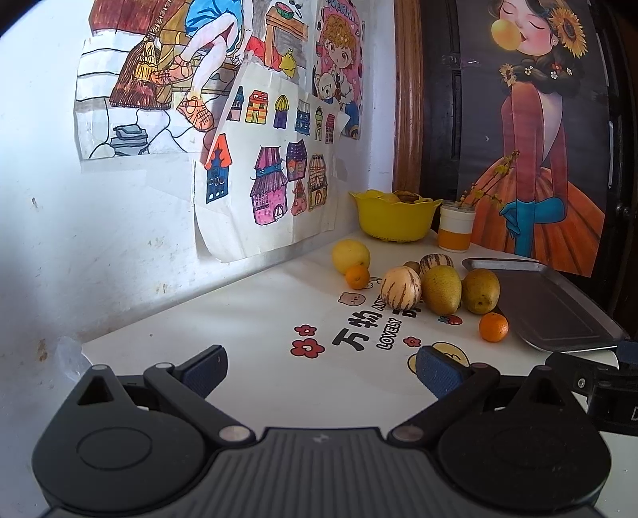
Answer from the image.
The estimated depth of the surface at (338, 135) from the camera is 55.7 cm.
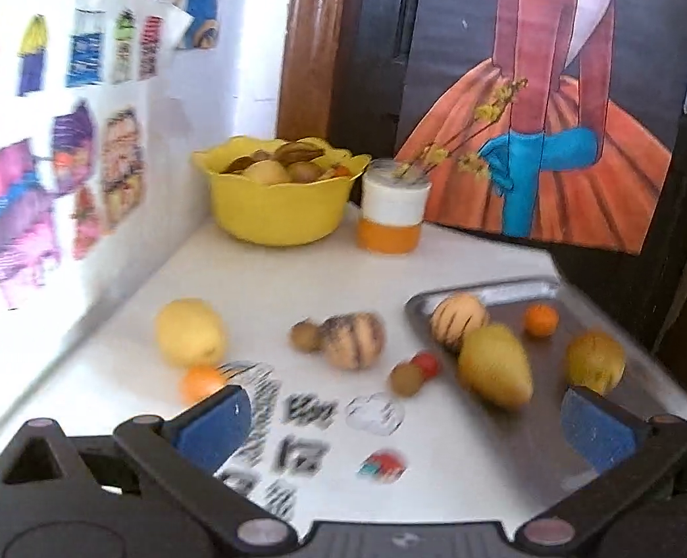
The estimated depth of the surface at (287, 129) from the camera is 67.5 cm.
